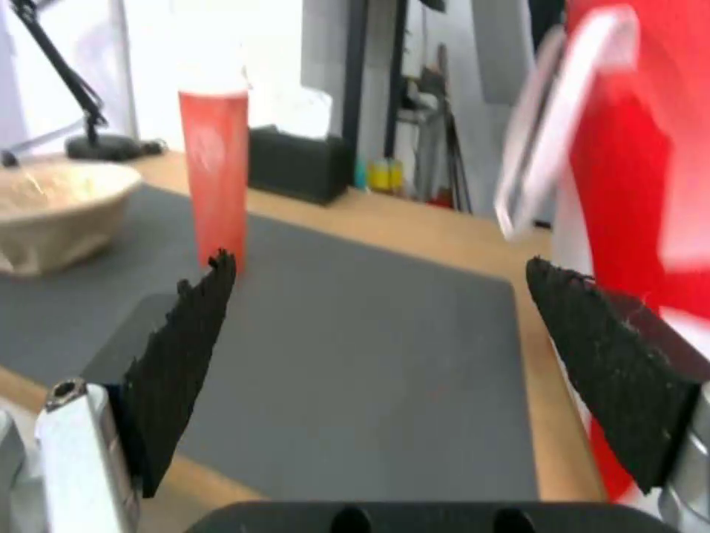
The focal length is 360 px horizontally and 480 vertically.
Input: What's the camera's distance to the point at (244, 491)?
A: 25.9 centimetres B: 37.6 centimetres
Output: A
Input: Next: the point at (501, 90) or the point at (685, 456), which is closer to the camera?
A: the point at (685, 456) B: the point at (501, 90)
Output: A
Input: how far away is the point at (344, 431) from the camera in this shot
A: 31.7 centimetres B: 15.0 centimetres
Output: A
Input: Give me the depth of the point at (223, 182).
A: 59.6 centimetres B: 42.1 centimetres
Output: B
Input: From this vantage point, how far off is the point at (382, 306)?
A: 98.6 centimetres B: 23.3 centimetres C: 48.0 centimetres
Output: C
